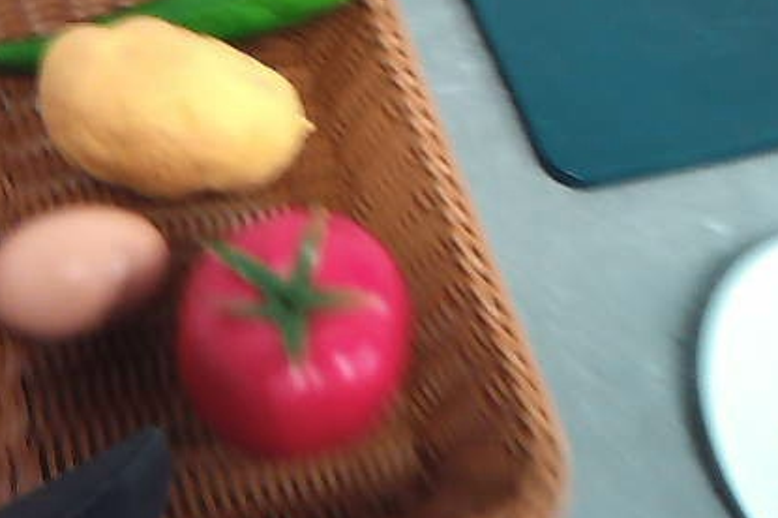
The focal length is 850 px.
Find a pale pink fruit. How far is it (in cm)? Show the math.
Position in the image: (75, 267)
Edges: (41, 214), (104, 321)
Size in pixels = sqrt((104 - 41)^2 + (321 - 214)^2) = 124 px
Physical size: about 4.2 cm
Depth = focal length * physical size / size in pixels = 850 * 4.2 / 124 = 28.8 cm
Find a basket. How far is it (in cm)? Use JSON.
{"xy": [499, 411], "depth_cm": 29.1}
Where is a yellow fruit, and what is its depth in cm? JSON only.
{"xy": [171, 109], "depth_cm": 30.5}
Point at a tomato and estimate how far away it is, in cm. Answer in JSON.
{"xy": [297, 335], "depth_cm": 25.9}
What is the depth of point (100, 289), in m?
0.293
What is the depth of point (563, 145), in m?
0.416
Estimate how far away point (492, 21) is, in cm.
44.9
